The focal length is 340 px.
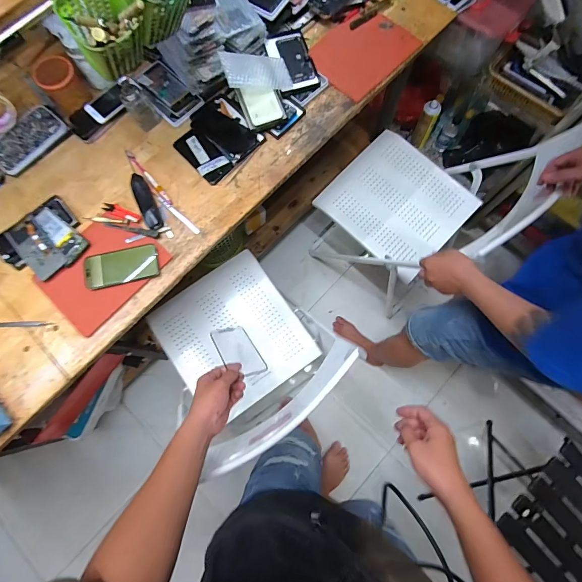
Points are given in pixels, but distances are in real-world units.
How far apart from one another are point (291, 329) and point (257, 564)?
69.3 centimetres

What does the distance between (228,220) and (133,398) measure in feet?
3.284

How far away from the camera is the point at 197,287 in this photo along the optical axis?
103.3 cm

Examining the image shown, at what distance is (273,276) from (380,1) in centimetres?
94.6

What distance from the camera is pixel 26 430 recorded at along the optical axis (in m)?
0.878

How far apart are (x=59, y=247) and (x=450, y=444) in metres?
0.840

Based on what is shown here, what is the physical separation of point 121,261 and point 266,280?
16.40 inches

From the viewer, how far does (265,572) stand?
1.097 ft

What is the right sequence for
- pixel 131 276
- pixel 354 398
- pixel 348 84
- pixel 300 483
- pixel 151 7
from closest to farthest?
1. pixel 151 7
2. pixel 300 483
3. pixel 131 276
4. pixel 348 84
5. pixel 354 398

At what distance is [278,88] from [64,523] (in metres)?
1.722

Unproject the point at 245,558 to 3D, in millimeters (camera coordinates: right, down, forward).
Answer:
(-46, 269, 344)

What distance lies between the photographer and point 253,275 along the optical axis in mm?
1041

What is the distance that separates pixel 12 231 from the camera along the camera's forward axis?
0.752 meters

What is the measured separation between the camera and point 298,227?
1.461 m

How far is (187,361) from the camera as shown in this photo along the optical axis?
3.302ft

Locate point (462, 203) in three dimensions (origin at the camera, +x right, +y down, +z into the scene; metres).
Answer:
(0.528, -0.270, 1.054)

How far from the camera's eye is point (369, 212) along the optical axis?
107.9 centimetres

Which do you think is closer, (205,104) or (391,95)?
(205,104)

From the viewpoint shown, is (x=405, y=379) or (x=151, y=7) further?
(x=405, y=379)

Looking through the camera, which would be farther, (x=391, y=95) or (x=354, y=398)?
(x=354, y=398)

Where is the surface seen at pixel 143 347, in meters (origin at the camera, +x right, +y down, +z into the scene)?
(-0.534, 0.206, 1.240)

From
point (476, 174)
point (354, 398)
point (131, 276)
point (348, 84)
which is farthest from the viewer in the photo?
point (354, 398)

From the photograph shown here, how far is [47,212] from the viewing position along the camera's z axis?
0.771 m
